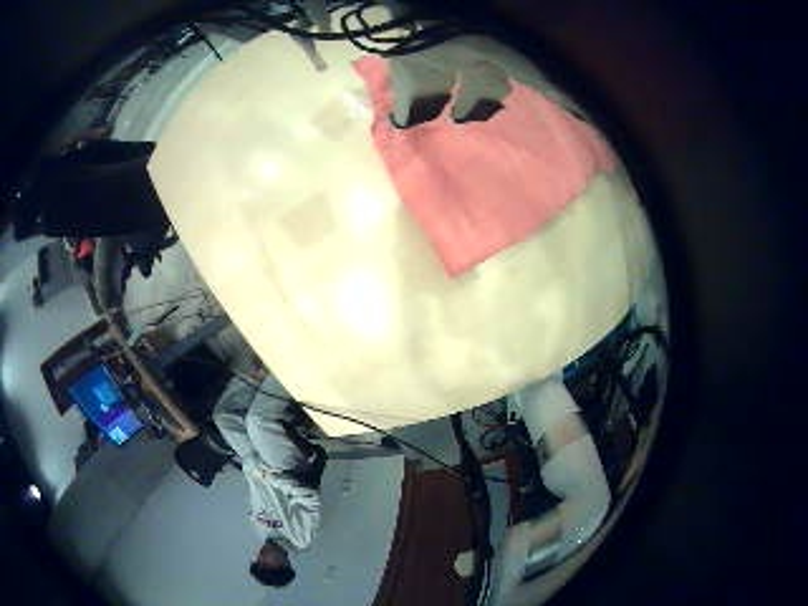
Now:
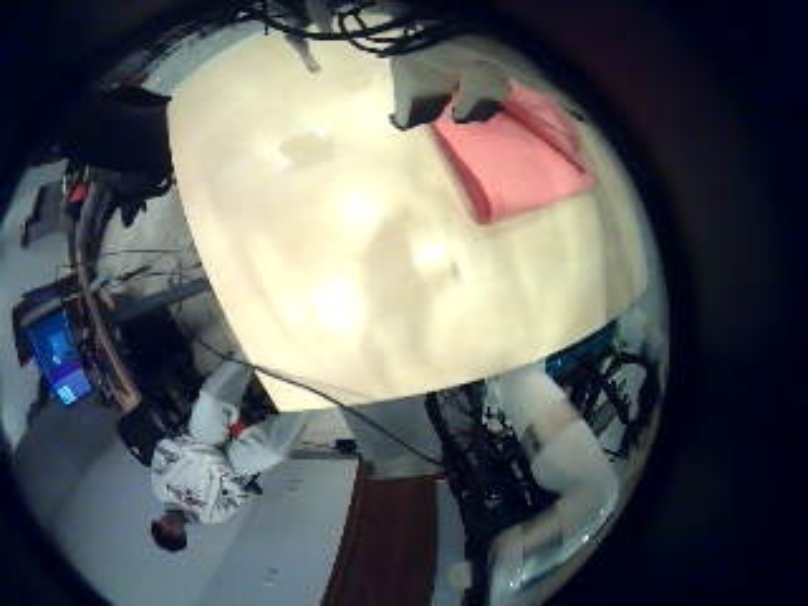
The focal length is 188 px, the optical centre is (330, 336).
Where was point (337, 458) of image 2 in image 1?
[384, 455]
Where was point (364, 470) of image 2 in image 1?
[411, 463]
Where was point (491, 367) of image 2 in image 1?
[507, 385]
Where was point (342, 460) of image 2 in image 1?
[389, 456]
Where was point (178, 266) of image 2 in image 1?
[203, 305]
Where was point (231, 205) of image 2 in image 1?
[250, 282]
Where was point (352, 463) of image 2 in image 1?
[398, 458]
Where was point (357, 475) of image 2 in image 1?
[405, 469]
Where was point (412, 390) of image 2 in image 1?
[441, 411]
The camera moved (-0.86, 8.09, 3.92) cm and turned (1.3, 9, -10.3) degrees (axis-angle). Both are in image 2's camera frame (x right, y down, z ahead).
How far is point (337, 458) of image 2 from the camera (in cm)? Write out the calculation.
In image 1: (384, 455)
Lens distortion: too large to triangulate
Estimated depth ≈ 156.3 cm
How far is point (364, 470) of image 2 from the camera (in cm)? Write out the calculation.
In image 1: (411, 463)
Lens distortion: too large to triangulate
Estimated depth ≈ 136.8 cm
